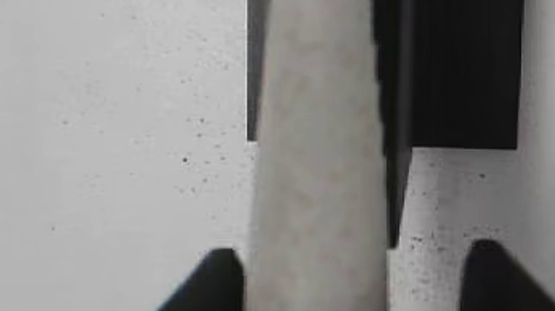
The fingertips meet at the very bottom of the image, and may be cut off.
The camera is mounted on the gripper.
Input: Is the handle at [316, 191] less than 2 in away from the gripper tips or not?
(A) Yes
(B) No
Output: (A) Yes
